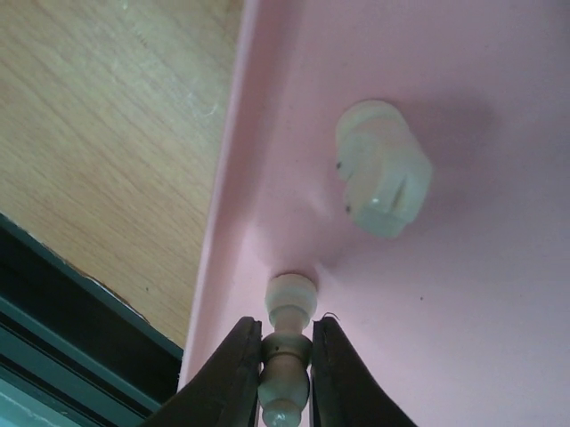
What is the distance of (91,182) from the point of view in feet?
0.35

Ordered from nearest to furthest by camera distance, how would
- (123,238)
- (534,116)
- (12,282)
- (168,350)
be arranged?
(534,116), (123,238), (12,282), (168,350)

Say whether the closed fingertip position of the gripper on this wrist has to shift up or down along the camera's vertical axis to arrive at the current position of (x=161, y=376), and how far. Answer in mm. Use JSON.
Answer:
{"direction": "down", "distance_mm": 44}

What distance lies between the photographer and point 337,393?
0.193 ft

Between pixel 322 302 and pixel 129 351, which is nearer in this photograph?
pixel 322 302

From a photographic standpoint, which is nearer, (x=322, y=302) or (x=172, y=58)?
(x=172, y=58)

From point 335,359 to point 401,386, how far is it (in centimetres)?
8.3

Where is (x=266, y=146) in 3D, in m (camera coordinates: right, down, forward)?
(-0.005, -0.017, 0.089)

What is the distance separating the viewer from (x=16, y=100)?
0.313 ft

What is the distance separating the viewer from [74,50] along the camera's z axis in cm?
8.7

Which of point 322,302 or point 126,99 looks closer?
point 126,99

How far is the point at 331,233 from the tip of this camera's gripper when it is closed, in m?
0.03

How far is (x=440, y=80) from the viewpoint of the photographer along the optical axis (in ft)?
0.26

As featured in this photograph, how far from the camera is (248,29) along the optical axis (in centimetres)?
6.7

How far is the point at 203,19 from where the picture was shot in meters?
0.08

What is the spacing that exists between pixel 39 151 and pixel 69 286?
6.4 centimetres

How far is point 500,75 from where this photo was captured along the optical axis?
0.08 metres

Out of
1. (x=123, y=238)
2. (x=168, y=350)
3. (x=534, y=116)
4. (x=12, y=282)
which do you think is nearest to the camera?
(x=534, y=116)

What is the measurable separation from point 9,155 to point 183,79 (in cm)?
6.3

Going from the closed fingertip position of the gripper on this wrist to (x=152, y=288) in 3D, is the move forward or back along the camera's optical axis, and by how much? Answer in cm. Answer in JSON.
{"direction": "forward", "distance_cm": 3.0}

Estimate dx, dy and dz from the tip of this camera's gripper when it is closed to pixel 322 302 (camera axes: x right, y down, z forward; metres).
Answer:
(0.011, -0.004, 0.021)

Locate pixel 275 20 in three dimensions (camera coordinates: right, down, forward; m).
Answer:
(-0.002, -0.039, 0.071)

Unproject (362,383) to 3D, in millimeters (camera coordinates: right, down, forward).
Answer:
(13, 30, 60)

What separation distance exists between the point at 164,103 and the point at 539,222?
105 mm

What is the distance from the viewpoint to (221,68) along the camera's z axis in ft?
0.28

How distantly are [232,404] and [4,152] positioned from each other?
102 mm
